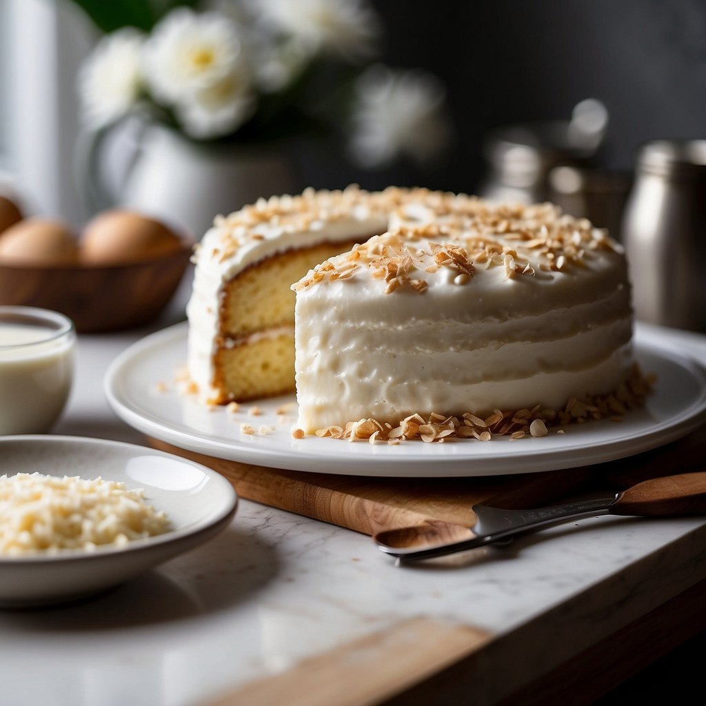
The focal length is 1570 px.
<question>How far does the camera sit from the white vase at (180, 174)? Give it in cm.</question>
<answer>110.6</answer>
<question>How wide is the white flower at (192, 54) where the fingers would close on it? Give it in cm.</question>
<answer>6.7</answer>
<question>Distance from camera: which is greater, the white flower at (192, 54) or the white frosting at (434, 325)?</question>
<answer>white flower</answer>
